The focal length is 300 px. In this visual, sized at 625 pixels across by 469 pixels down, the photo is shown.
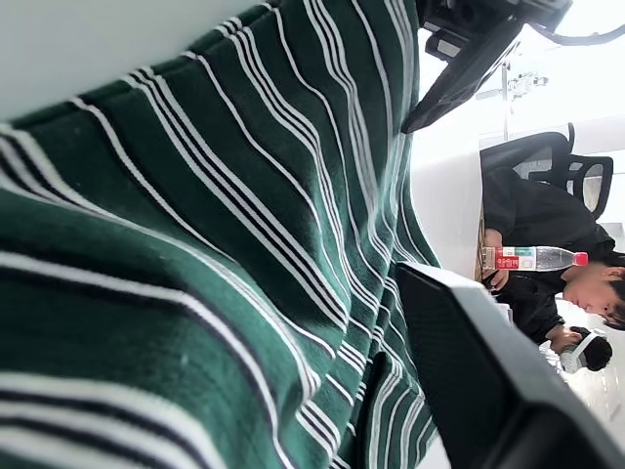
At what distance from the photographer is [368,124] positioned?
16.3 cm

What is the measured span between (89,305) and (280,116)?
3.75 inches

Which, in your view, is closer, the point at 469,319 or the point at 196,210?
the point at 469,319

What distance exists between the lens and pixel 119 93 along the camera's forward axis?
0.269 feet

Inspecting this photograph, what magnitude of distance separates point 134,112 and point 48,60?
0.02 metres

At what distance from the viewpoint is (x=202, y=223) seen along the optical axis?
0.10 m

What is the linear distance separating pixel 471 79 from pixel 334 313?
0.538ft

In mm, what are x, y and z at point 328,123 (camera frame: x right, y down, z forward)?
(8, -61, 141)

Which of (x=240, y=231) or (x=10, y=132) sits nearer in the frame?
(x=10, y=132)

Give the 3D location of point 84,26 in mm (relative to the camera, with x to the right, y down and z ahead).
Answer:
(-63, -63, 81)

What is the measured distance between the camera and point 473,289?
2.80 inches

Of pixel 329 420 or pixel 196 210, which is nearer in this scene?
pixel 196 210

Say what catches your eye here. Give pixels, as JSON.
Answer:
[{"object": "cloth", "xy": [196, 243]}]

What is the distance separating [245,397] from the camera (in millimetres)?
80

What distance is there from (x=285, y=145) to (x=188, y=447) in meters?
0.10

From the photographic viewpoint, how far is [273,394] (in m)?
0.09

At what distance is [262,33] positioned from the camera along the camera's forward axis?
119mm

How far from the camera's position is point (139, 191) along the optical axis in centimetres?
8.6
